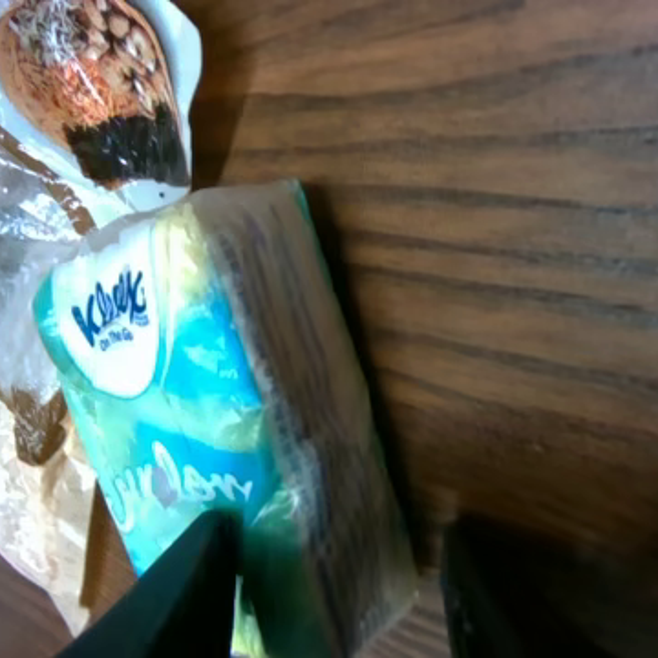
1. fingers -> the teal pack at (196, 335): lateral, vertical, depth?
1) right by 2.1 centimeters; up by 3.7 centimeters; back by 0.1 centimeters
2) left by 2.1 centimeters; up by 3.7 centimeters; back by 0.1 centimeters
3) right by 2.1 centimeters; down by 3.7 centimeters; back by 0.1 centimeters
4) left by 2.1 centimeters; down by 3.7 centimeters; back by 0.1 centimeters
2
